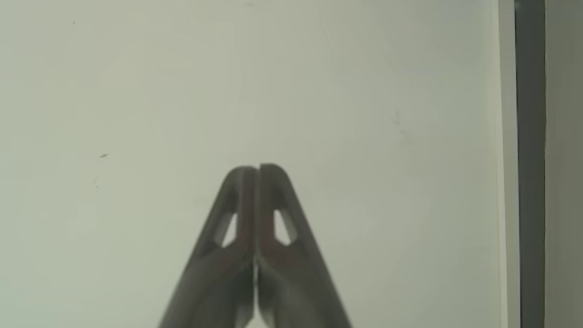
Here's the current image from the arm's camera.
Operator: By what amount is point (120, 179) deeper than point (14, 25)?
Robot: Around 0.080 m, I think.
Operator: Is point (561, 56) more than 0.3 m from where the picture was taken? True or false?
Robot: true
Operator: Depth to point (142, 116), please.
Robot: The depth is 0.588 m.
Operator: Work out how far point (568, 157) is from the camera's viewpoint.
Robot: It's 0.680 m away.
Operator: Point (142, 116) and point (326, 46): distance?
Robot: Roughly 0.236 m.
Operator: Find the distance between point (326, 46) and the camera.
Robot: I'd say 0.605 m.
Operator: Camera distance of point (88, 274)?
Robot: Close to 0.638 m.
